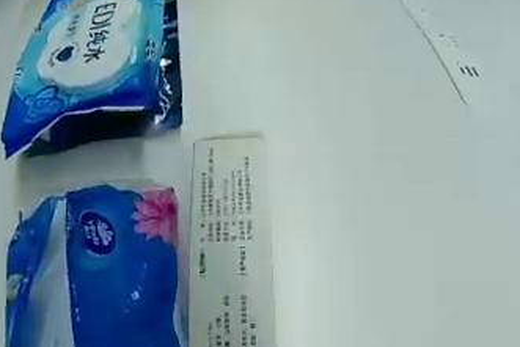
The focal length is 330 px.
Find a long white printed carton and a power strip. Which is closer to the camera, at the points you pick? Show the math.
Long white printed carton: at (233, 294), depth: about 10.3 cm
Power strip: at (429, 11), depth: about 26.5 cm
Depths: 10.3 < 26.5
Closer to the camera: long white printed carton
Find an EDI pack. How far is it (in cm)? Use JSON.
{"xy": [95, 51], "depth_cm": 18.6}
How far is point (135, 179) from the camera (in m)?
0.20
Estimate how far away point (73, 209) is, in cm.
13.7
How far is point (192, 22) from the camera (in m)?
0.25
